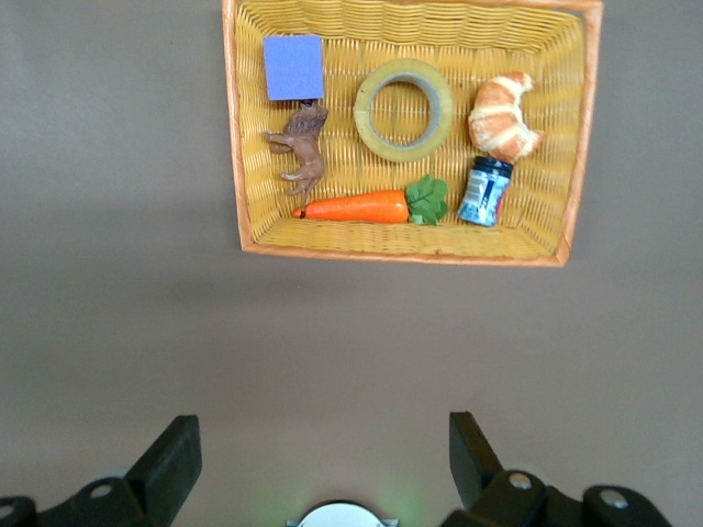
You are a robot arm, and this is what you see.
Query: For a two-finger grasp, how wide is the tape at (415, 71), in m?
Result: Roughly 0.111m
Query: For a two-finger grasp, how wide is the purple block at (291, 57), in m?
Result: Roughly 0.059m
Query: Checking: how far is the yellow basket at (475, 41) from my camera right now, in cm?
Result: Roughly 48.1cm
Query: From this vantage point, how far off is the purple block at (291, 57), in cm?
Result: Roughly 43.8cm
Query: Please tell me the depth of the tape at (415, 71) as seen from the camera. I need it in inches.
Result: Roughly 18.2in
